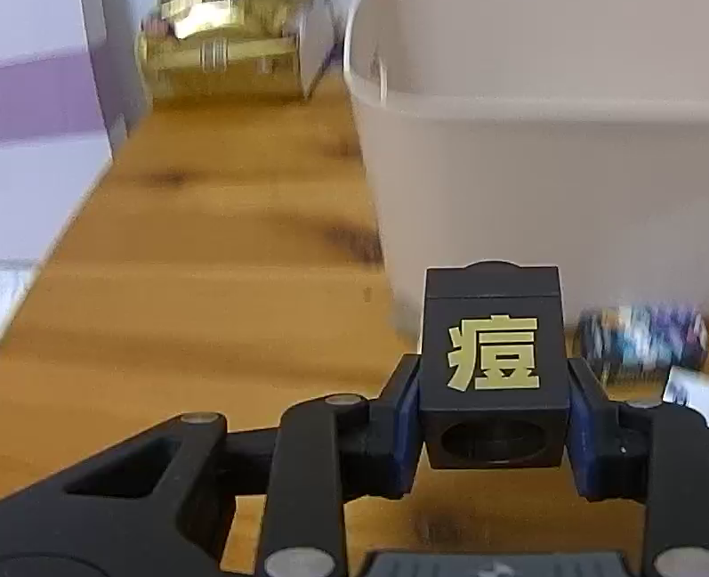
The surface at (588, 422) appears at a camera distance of 109 mm.
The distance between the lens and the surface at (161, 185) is 415 mm.
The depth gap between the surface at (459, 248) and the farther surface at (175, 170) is 183 mm.
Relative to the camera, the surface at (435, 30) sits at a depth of 368 mm.
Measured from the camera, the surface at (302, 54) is 460 mm away.
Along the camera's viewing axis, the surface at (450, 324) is 143 mm out.
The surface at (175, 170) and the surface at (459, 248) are 250 mm apart.
